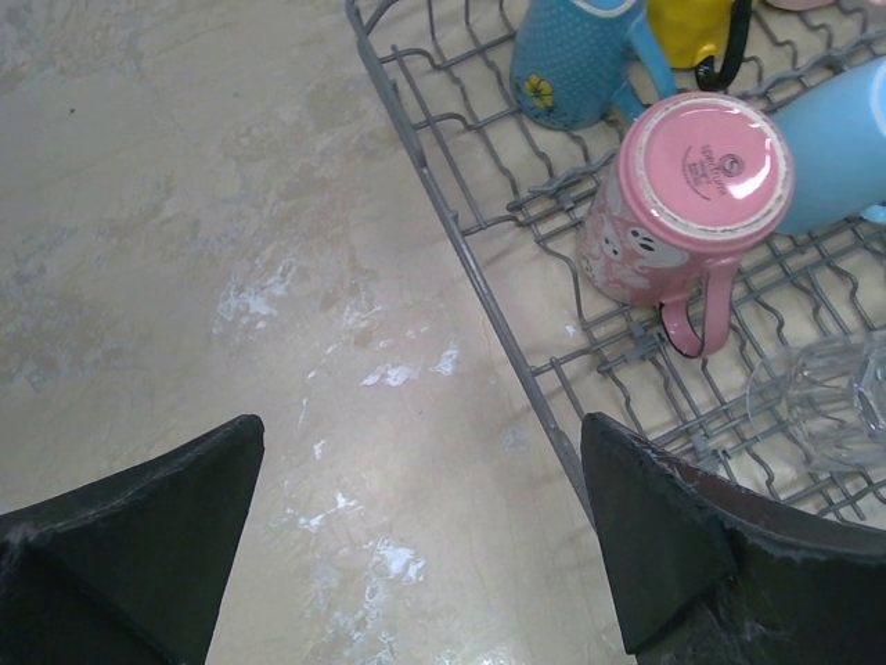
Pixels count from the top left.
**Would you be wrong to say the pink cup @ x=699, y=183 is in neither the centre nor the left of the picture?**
No.

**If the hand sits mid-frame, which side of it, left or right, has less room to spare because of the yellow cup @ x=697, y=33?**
Right.

